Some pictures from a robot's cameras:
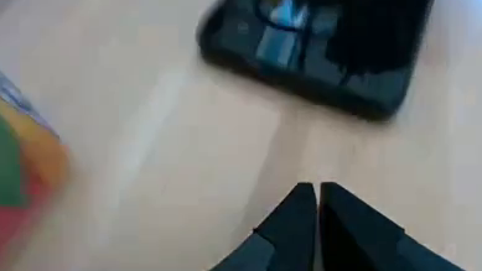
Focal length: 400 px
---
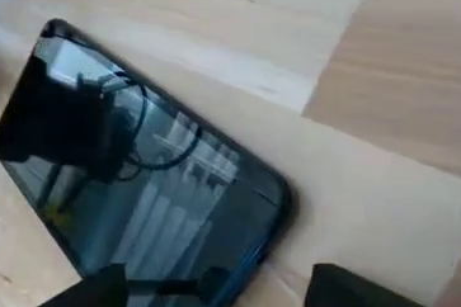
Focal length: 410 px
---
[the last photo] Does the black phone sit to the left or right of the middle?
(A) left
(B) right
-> A
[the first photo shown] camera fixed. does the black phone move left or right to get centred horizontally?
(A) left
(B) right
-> A
